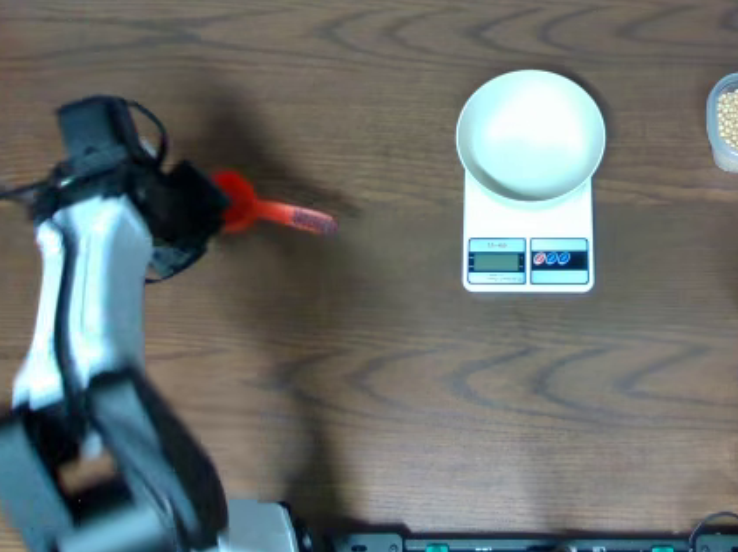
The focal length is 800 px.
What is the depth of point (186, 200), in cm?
75.6
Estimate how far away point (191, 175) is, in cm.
78.0
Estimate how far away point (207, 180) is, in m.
0.779
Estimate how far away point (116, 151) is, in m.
0.660
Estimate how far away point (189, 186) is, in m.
0.780
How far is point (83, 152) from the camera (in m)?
0.658
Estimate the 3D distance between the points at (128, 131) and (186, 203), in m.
0.089
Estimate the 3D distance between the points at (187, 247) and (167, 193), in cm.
7.5
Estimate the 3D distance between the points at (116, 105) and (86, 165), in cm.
6.3
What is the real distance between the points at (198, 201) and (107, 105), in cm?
13.2
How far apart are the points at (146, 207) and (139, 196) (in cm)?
1.0
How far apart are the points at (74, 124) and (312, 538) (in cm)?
41.7
